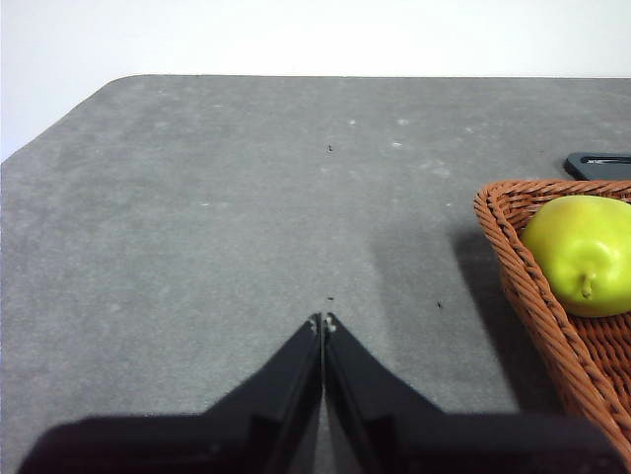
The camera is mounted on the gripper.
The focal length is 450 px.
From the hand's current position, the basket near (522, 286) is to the right.
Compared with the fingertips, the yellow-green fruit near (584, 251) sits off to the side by 13.7 centimetres to the right.
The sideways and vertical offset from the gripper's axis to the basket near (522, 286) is 10.1 centimetres to the right and 3.2 centimetres down.
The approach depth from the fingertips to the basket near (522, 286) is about 9.0 centimetres.
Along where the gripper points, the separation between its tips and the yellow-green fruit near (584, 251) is 10.5 centimetres.
